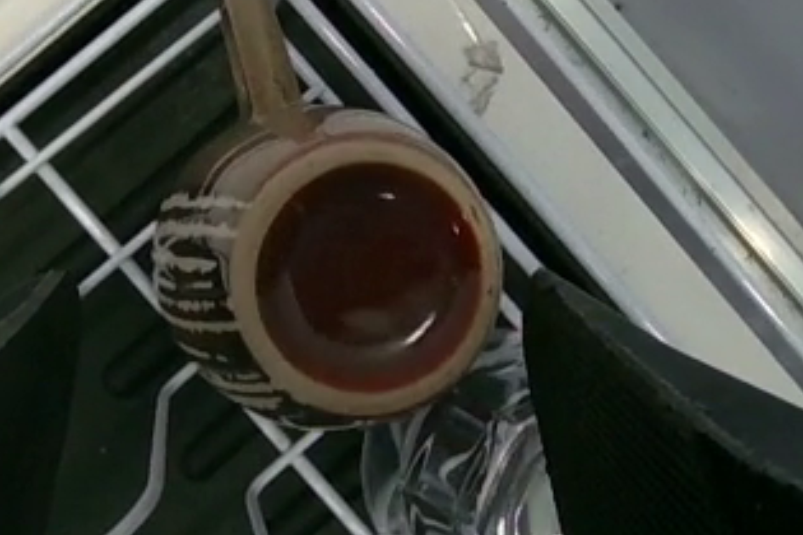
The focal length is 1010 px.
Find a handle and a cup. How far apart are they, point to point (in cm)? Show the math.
Handle: pixel (258, 49), depth ≈ 18.8 cm
Cup: pixel (325, 245), depth ≈ 15.4 cm
Offset in the image plane ≈ 3.5 cm
Depth offset = 18.8 − 15.4 = 3.4 cm
Total distance = √(offset in the image plane² + depth offset²) = √(3.5² + 3.4²) = 4.9 cm
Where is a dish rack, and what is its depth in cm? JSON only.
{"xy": [8, 143], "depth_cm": 25.9}
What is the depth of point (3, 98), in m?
0.260
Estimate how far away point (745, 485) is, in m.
0.072
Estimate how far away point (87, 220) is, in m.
0.257
